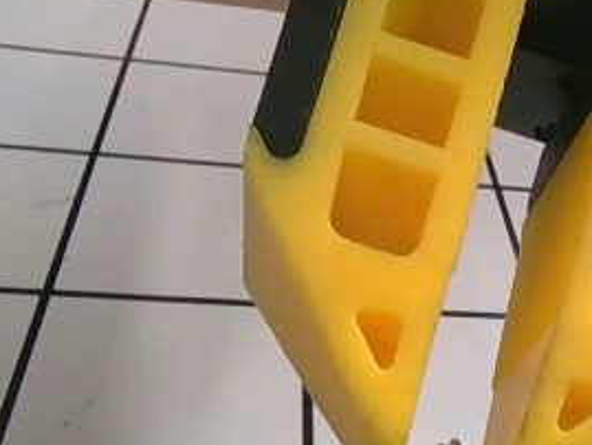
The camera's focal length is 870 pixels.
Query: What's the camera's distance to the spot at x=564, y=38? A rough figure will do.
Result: 14 centimetres.
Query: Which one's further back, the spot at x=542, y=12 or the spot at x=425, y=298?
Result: The spot at x=542, y=12.
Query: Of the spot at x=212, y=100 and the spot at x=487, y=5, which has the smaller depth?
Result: The spot at x=487, y=5.
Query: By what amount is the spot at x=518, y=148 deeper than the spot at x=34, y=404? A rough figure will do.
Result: 17 centimetres.
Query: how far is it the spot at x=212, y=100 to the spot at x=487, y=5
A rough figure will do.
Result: 40 centimetres.
